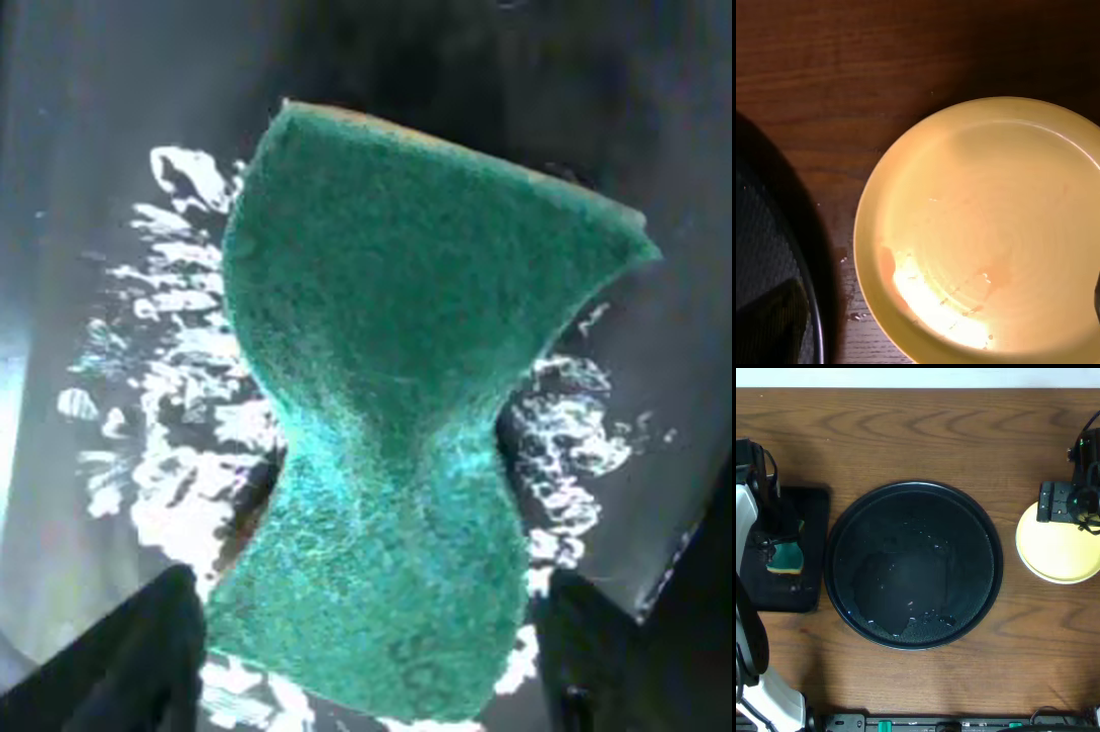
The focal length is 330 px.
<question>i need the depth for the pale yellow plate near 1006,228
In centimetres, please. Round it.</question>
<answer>22 centimeters.</answer>
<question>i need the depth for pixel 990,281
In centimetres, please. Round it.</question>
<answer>23 centimeters.</answer>
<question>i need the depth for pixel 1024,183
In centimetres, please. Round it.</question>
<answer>22 centimeters.</answer>
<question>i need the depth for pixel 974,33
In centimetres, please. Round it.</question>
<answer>22 centimeters.</answer>
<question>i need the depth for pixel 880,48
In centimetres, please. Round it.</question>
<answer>23 centimeters.</answer>
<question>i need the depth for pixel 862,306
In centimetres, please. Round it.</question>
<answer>24 centimeters.</answer>
